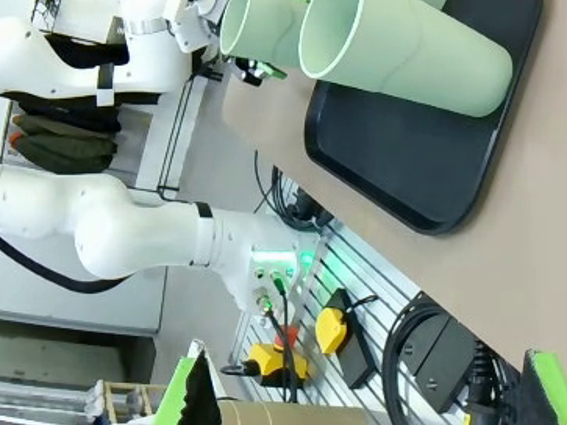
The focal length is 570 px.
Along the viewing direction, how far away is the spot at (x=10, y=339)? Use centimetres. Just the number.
377.0
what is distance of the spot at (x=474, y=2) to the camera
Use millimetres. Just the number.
458
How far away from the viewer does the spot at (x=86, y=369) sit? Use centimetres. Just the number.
385.9
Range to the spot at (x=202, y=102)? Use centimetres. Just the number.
341.3
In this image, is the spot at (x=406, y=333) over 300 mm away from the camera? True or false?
true
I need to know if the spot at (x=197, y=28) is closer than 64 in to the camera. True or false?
true
